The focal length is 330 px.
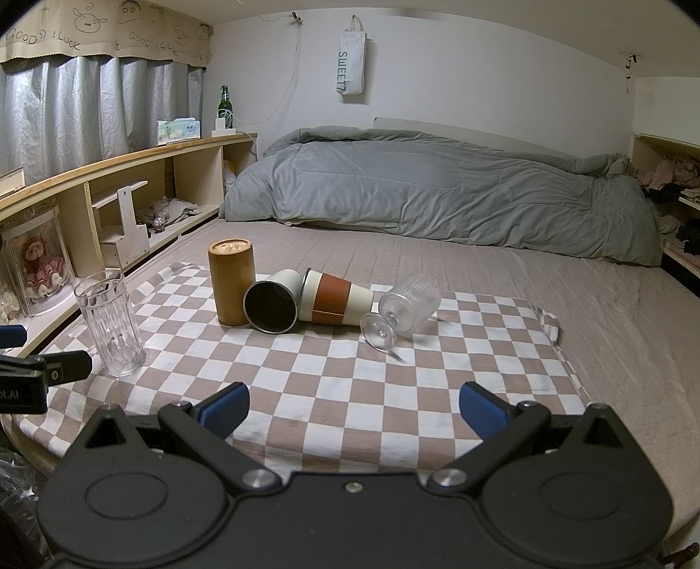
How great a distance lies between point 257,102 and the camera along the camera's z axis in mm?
1314

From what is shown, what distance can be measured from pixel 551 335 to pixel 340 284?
1.509ft

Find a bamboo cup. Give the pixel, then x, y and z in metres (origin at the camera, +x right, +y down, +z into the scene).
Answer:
(231, 280), at (-0.186, -0.034, 0.456)

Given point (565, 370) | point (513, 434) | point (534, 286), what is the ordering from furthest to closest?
1. point (534, 286)
2. point (565, 370)
3. point (513, 434)

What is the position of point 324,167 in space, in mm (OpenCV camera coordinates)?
(-123, -506, 1140)

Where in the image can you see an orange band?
(335, 297)

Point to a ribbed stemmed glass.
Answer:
(404, 309)

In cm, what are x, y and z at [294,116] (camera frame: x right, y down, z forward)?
(-29.8, -88.6, 134.5)

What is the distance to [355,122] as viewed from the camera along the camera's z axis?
1.34m

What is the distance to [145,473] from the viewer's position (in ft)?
0.16

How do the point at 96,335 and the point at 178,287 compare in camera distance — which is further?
the point at 178,287

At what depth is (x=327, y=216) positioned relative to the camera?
1.12 metres

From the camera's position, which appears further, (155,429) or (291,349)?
(291,349)

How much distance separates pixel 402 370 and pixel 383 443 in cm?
12.1

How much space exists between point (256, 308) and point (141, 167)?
0.95m

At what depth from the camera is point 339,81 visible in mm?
1168

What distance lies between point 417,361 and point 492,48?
1508mm

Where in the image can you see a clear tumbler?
(111, 322)

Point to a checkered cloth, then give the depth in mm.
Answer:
[351, 385], 395 mm

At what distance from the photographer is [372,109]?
1300 millimetres

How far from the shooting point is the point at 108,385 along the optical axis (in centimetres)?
34.5

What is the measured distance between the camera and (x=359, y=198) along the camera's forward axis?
1.11 m
